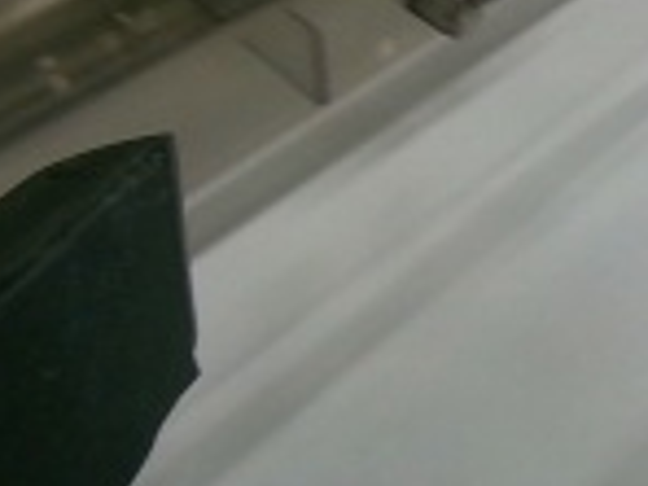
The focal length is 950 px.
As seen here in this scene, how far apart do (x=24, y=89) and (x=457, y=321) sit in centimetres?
10.1

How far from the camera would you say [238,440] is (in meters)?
0.169

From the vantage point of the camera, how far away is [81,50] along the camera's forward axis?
0.208 meters

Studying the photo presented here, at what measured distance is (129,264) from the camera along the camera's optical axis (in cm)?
8.5

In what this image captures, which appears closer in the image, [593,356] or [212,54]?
[212,54]

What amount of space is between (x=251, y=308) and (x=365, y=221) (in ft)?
0.092

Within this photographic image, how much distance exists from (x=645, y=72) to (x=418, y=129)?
0.056 m

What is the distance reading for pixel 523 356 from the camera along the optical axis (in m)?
0.171

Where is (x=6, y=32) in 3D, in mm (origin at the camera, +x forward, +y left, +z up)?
(197, 60, 41)

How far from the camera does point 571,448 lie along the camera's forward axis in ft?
0.524

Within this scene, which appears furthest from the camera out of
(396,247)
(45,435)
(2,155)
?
(396,247)

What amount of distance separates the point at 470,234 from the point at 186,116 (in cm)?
6.6

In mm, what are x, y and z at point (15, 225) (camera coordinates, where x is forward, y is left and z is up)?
(81, 23, 2)

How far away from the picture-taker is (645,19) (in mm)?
220

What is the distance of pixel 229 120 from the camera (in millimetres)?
155

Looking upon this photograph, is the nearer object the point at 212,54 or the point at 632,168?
the point at 212,54

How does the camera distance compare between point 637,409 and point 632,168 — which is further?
point 632,168

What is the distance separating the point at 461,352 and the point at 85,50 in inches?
3.98

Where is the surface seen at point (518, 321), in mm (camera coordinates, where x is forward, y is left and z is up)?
(175, -36, -15)

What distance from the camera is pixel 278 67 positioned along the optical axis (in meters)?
0.153

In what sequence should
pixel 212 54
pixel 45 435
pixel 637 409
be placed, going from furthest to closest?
pixel 637 409, pixel 212 54, pixel 45 435

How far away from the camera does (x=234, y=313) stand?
0.604 feet

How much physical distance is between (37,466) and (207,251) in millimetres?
119
